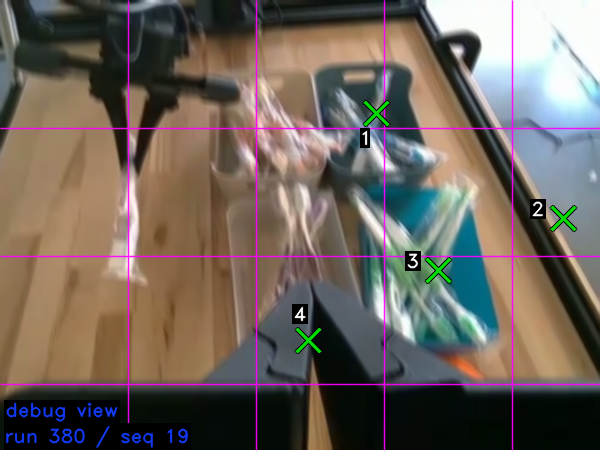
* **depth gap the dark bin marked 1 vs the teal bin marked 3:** 134 mm
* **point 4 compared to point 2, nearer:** point 4
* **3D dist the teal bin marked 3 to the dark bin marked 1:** 248 mm
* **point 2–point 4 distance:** 1813 mm
